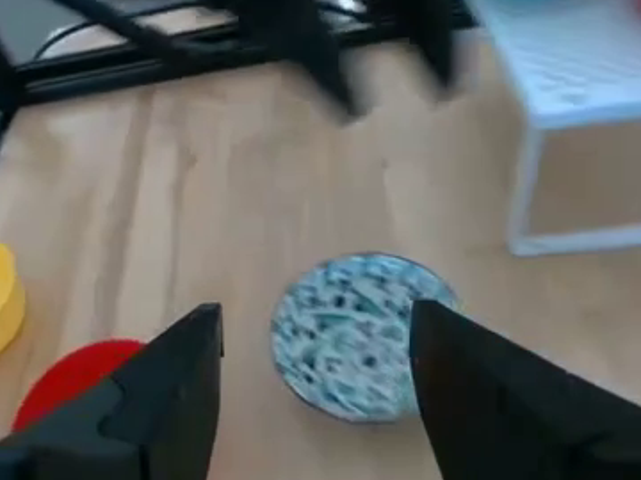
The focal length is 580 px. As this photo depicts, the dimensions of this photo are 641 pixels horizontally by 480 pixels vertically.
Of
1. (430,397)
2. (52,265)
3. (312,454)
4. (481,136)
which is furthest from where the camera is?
(481,136)

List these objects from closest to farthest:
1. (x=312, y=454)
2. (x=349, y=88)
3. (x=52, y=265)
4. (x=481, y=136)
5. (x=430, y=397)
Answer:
(x=430, y=397) < (x=349, y=88) < (x=312, y=454) < (x=52, y=265) < (x=481, y=136)

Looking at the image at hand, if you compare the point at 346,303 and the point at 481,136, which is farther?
the point at 481,136

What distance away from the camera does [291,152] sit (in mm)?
561

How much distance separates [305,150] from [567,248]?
0.800 feet

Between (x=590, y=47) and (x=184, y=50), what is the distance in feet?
1.41

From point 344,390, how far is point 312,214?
17.9cm

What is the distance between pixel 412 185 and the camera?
51.3cm

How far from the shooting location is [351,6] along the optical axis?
0.64m

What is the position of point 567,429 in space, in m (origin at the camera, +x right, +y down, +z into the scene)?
(0.026, 0.020, 0.064)

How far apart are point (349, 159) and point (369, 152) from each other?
20 millimetres

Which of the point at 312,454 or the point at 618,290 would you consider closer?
the point at 312,454

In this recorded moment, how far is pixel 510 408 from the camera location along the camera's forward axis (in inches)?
2.89

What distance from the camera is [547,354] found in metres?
0.40

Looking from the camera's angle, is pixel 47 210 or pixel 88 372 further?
pixel 47 210

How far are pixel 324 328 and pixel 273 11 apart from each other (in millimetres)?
243

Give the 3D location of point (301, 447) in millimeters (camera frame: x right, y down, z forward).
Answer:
(-13, 134, 376)

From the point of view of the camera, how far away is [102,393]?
0.218 ft

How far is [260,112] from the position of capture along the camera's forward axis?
607 millimetres

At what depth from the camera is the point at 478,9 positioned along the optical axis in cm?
43.7

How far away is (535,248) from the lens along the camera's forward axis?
0.45 metres

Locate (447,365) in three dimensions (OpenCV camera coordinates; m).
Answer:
(0.019, 0.019, 0.090)

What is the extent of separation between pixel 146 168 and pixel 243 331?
23.0cm
